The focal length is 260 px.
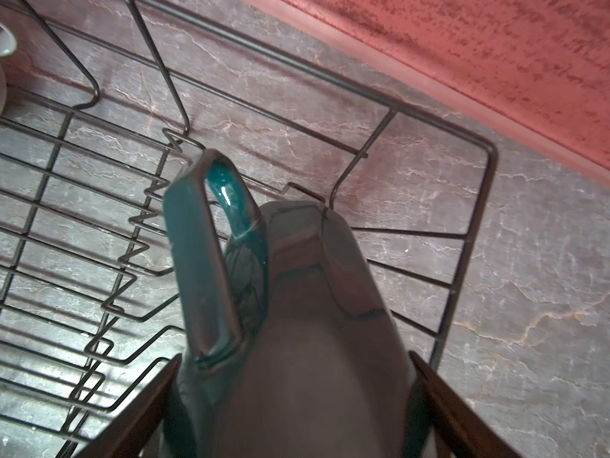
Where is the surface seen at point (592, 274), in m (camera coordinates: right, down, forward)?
(0.301, 0.045, 0.289)

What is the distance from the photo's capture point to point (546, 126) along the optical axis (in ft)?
0.920

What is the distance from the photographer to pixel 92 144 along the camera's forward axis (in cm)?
21.5

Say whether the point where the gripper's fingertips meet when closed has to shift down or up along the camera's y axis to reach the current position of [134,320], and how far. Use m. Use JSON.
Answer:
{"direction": "down", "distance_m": 0.028}

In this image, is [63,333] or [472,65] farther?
[472,65]

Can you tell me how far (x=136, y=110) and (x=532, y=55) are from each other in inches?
13.33

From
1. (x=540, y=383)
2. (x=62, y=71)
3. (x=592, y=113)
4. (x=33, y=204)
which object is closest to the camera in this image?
(x=33, y=204)

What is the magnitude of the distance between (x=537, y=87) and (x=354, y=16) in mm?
179

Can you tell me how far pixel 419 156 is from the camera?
26.1 centimetres

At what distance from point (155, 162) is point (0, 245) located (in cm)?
14.6

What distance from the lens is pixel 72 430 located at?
8.47 inches

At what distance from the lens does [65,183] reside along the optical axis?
0.212 meters

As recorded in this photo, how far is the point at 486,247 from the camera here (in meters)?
0.272

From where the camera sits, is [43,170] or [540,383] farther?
[540,383]

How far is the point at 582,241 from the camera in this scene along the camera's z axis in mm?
288

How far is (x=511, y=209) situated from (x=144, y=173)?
357 mm

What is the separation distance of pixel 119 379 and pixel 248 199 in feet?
0.732

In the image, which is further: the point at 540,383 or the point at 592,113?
the point at 540,383

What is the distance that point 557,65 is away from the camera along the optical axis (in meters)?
0.218

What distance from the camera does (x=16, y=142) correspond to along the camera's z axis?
0.206m

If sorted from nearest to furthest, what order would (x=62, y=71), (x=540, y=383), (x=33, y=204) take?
(x=33, y=204) < (x=62, y=71) < (x=540, y=383)

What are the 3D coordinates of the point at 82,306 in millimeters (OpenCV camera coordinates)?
(-195, 64, 215)

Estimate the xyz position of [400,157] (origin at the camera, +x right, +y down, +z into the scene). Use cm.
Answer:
(9.3, -6.6, 25.8)

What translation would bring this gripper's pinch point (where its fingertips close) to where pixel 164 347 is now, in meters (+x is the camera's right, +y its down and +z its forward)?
(-0.120, 0.051, 0.130)

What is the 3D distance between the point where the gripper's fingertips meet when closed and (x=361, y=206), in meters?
0.182

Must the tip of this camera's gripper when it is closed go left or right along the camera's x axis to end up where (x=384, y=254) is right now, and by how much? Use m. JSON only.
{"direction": "right", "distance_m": 0.083}

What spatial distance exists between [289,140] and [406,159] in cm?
11.7
